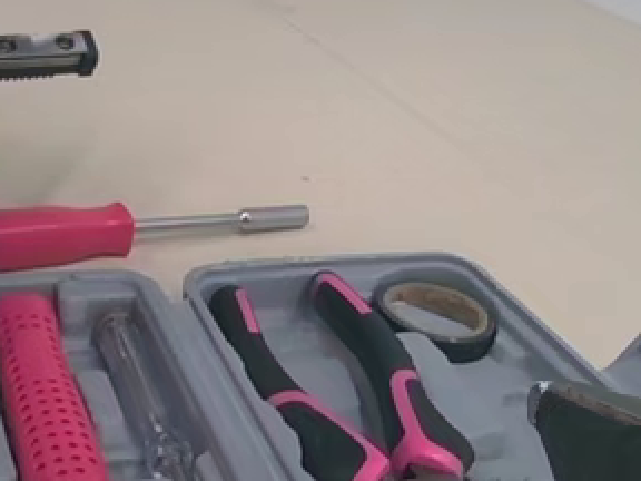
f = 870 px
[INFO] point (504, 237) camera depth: 42.3 cm
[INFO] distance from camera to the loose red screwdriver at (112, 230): 32.7 cm
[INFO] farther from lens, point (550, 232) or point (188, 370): Point (550, 232)
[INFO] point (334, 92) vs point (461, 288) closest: Point (461, 288)
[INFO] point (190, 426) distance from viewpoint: 23.8 cm
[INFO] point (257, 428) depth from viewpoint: 24.2 cm
